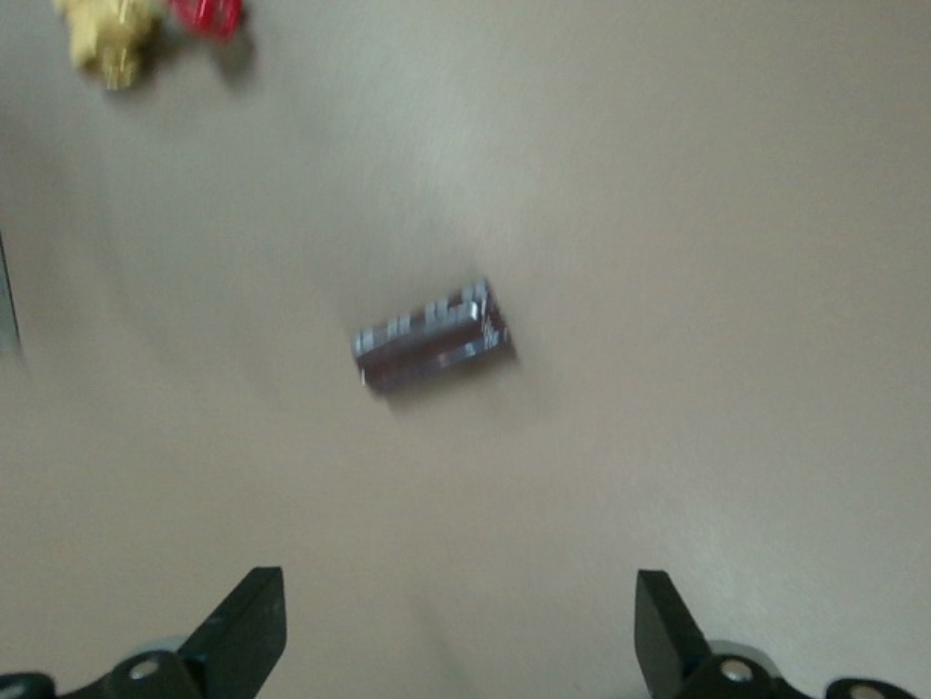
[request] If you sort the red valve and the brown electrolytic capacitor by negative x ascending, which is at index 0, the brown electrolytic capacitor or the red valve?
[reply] the brown electrolytic capacitor
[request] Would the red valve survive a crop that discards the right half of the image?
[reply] yes
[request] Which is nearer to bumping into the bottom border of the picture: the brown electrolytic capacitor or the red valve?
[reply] the brown electrolytic capacitor
